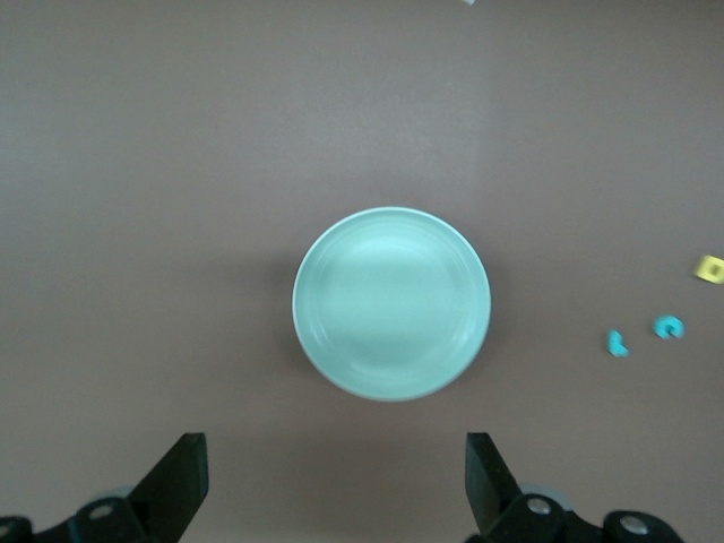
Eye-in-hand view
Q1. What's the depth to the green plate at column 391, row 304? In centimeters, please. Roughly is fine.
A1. 46 centimeters

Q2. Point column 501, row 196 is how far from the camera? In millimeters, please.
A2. 441 millimeters

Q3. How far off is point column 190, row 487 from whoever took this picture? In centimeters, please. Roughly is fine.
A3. 14 centimeters

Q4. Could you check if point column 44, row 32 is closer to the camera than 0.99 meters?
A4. Yes

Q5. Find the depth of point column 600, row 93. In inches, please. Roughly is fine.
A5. 17 inches

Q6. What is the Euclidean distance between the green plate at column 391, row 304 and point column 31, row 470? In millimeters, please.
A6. 460 millimeters

